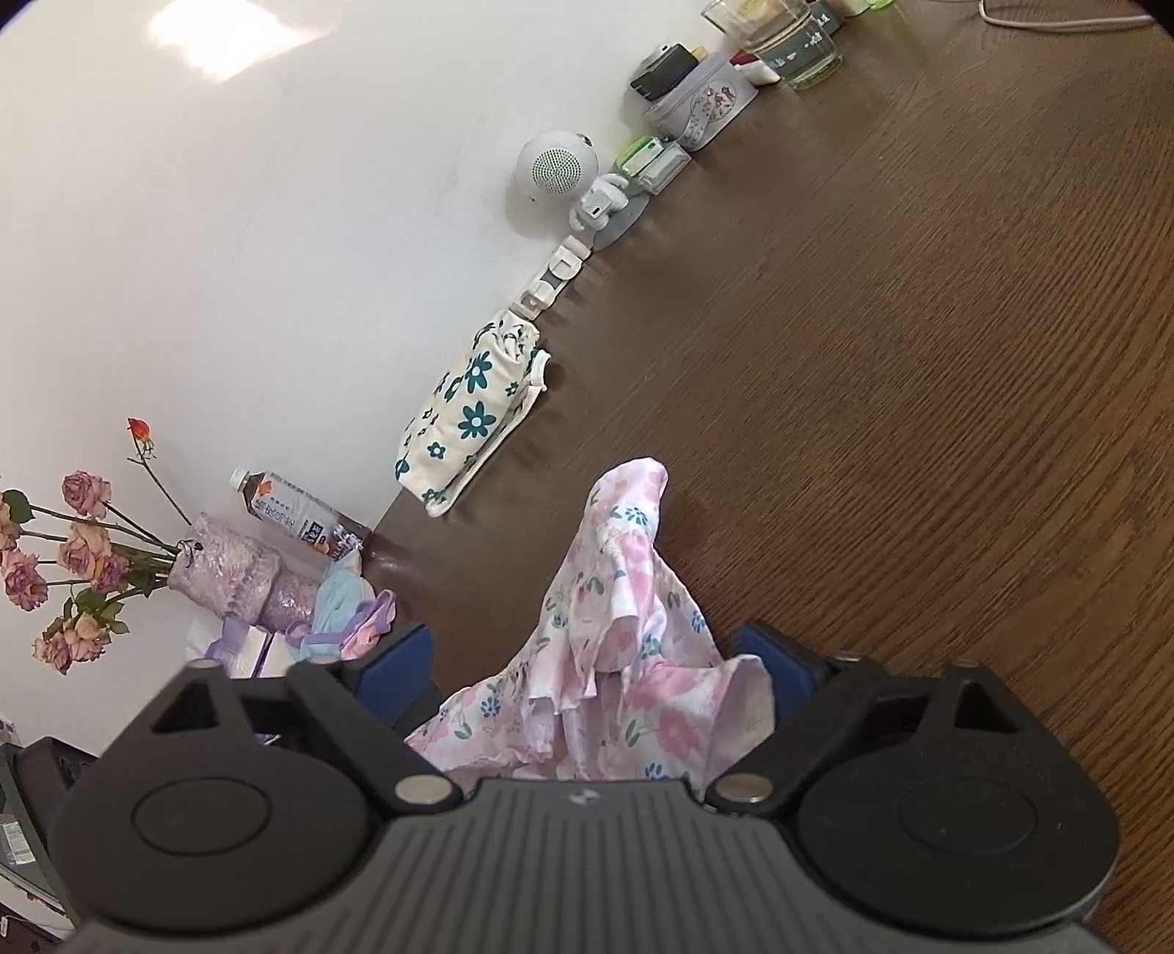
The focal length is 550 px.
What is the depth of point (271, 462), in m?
0.666
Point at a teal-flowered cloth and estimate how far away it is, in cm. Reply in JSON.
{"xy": [486, 392], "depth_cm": 42.6}
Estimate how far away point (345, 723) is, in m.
0.067
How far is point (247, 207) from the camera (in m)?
0.483
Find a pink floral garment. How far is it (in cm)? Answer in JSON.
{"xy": [621, 684], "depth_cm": 16.2}
